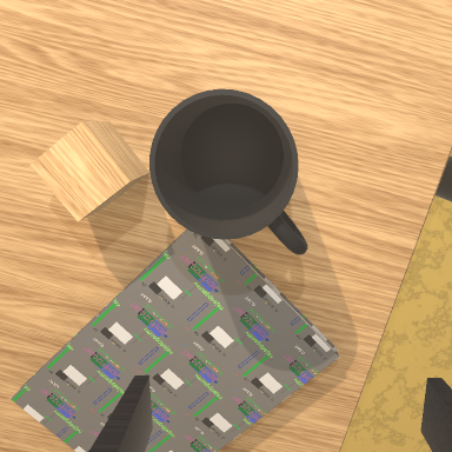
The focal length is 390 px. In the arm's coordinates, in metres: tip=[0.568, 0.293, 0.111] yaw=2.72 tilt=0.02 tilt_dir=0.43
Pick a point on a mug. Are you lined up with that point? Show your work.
Mug: at (226, 167)
Where the gripper would land: (267, 225)
Offset right in the picture: about -0.031 m
Offset up in the picture: about 0.045 m
Picture right, in the arm's axes = (cos(yaw), sin(yaw)) = (cos(2.72), sin(2.72)) = (-0.912, 0.409)
Picture up, in the arm's axes = (-sin(yaw), cos(yaw)) = (-0.409, -0.912)
Move = offset right * picture right + offset up * picture up = -0.031 * (-0.912, 0.409) + 0.045 * (-0.409, -0.912) = (0.010, -0.054) m
New position = tip + move = (0.568, 0.293) + (0.010, -0.054) = (0.578, 0.239) m
Length of the move = sqrt(0.010^2 + (-0.054)^2) = 0.055 m
Lined up (within 0.02 m)? 0.055 >= 0.02, so no
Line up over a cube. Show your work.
Cube: at (90, 167)
Where the gripper would land: (267, 225)
Offset right in the picture: about -0.117 m
Offset up in the picture: about 0.050 m
Picture right, in the arm's axes = (cos(yaw), sin(yaw)) = (cos(2.72), sin(2.72)) = (-0.912, 0.409)
Picture up, in the arm's axes = (-sin(yaw), cos(yaw)) = (-0.409, -0.912)
Move = offset right * picture right + offset up * picture up = -0.117 * (-0.912, 0.409) + 0.050 * (-0.409, -0.912) = (0.086, -0.093) m
New position = tip + move = (0.568, 0.293) + (0.086, -0.093) = (0.654, 0.200) m
Length of the move = sqrt(0.086^2 + (-0.093)^2) = 0.127 m
Already lined up (within 0.02 m)? 0.127 >= 0.02, so no
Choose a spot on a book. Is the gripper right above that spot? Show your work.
Book: at (188, 350)
Where the gripper would land: (267, 225)
Offset right in the picture: about -0.063 m
Offset up in the picture: about -0.102 m
Picture right, in the arm's axes = (cos(yaw), sin(yaw)) = (cos(2.72), sin(2.72)) = (-0.912, 0.409)
Picture up, in the arm's axes = (-sin(yaw), cos(yaw)) = (-0.409, -0.912)
Move = offset right * picture right + offset up * picture up = -0.063 * (-0.912, 0.409) + (-0.102) * (-0.409, -0.912) = (0.099, 0.067) m
New position = tip + move = (0.568, 0.293) + (0.099, 0.067) = (0.667, 0.360) m
Length of the move = sqrt(0.099^2 + 0.067^2) = 0.120 m
Lined up (within 0.02 m)? 0.120 >= 0.02, so no
